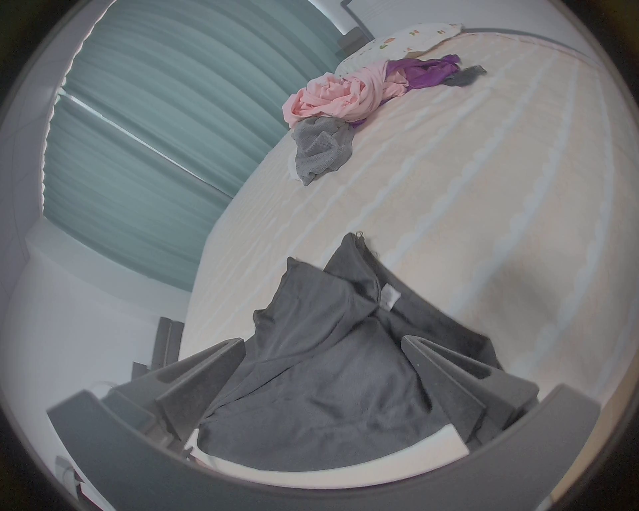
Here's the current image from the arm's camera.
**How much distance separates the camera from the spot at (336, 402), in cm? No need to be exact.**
14 centimetres

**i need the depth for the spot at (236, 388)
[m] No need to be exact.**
0.23 metres

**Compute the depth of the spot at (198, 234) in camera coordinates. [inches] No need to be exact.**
63 inches

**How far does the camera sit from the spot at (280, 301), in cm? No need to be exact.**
26 centimetres

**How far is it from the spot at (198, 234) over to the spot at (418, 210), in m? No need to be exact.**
2.01 metres

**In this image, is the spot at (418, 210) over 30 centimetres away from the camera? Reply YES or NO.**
NO

